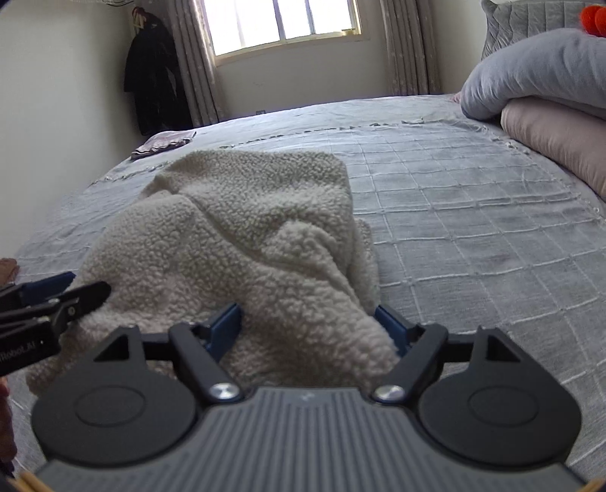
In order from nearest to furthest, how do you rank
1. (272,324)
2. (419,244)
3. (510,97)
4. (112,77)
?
(272,324) < (419,244) < (510,97) < (112,77)

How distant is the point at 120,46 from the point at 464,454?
9.200 feet

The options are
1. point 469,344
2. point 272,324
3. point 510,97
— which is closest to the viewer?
point 469,344

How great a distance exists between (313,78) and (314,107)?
114.0cm

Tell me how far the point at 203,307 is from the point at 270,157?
7.17 inches

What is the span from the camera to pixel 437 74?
6.494ft

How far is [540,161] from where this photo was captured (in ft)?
1.459

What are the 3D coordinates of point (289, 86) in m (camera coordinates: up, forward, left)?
(1.380, 2.199, 0.151)

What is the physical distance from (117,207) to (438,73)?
8.522 feet

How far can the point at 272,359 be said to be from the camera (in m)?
0.116

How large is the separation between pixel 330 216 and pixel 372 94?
8.109ft

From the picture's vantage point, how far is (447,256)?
278mm

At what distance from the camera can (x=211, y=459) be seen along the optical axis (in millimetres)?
36

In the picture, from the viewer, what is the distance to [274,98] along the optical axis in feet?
7.410

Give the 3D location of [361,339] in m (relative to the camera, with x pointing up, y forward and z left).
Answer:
(-0.037, 0.103, -0.021)

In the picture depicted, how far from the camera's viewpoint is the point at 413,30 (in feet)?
5.639

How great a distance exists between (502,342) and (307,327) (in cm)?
7.5

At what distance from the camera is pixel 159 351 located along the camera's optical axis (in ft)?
0.264

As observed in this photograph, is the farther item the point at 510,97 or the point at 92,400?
the point at 510,97

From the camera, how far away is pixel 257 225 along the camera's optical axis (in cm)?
15.7

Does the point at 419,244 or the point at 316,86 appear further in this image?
the point at 316,86

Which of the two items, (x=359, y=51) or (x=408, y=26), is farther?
(x=359, y=51)

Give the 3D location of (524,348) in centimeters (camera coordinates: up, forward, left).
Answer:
(-8.6, 16.6, -17.9)
